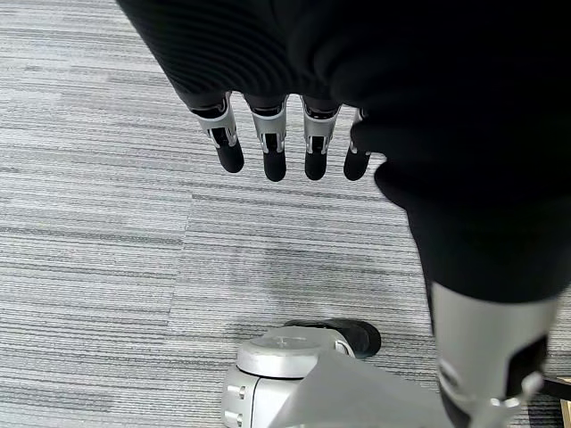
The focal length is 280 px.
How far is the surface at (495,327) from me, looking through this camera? 6.9 cm
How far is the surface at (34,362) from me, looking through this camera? 46.0 cm
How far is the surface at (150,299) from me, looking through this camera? 49.4 cm
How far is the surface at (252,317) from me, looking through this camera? 49.2 cm
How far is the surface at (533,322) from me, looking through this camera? 6.6 cm
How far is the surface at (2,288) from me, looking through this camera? 48.3 cm
